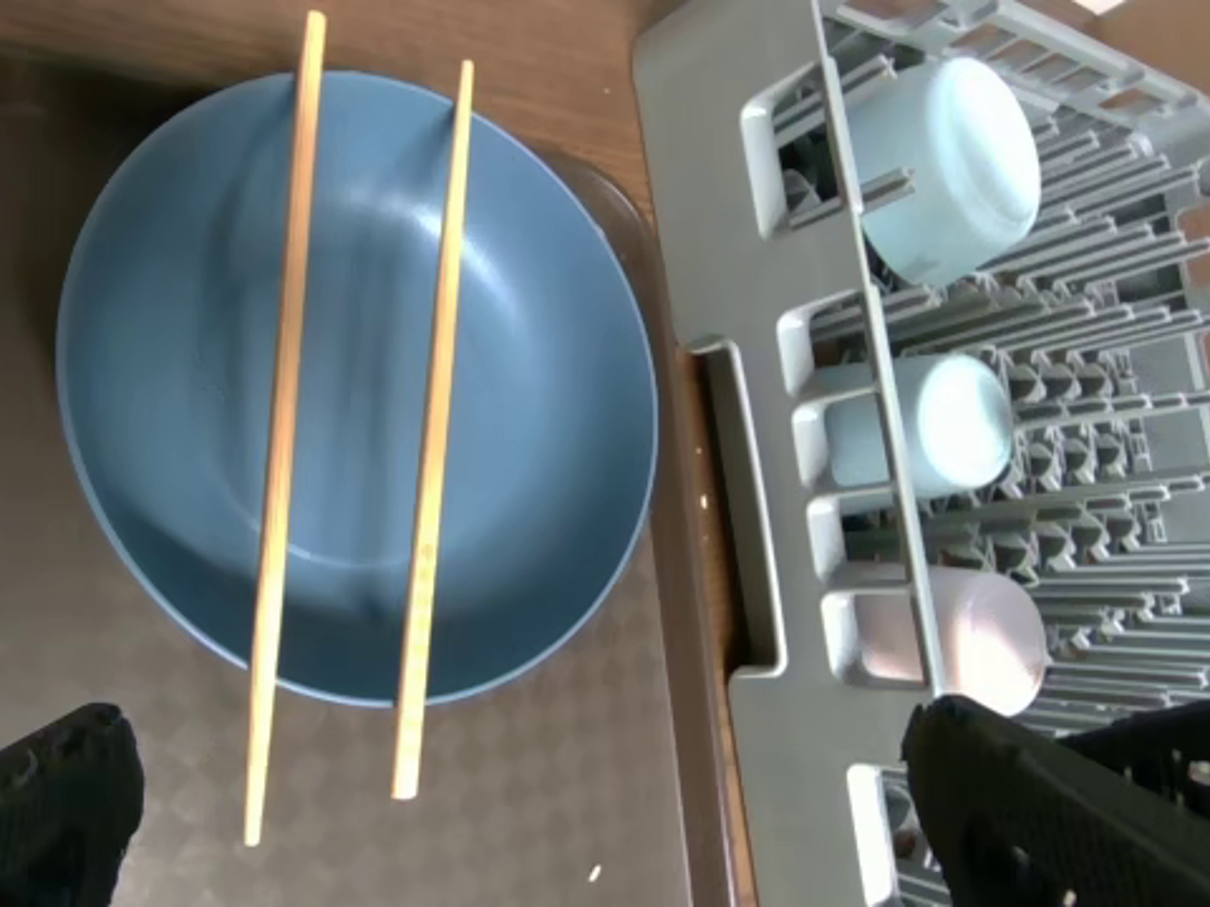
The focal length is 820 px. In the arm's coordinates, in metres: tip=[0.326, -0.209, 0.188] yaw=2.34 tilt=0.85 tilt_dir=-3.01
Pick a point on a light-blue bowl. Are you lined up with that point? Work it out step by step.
Light-blue bowl: pixel (167, 318)
Going straight down, the gripper lands at: (163, 661)
Gap right in the image ≈ -0.009 m
Gap up in the image ≈ 0.105 m
Image right, in the arm's axes = (cos(yaw), sin(yaw)) = (cos(2.34), sin(2.34)) = (-0.696, 0.718)
Image up, in the arm's axes = (-sin(yaw), cos(yaw)) = (-0.718, -0.696)
Move = gap right * image right + gap up * image up = -0.009 * (-0.696, 0.718) + 0.105 * (-0.718, -0.696) = (-0.069, -0.080) m
Goal = tip + move = (0.326, -0.209) + (-0.069, -0.080) = (0.257, -0.289) m
Length of the move = sqrt((-0.069)^2 + (-0.080)^2) = 0.106 m
Lined up (within 0.02 m)? 0.106 >= 0.02, so no
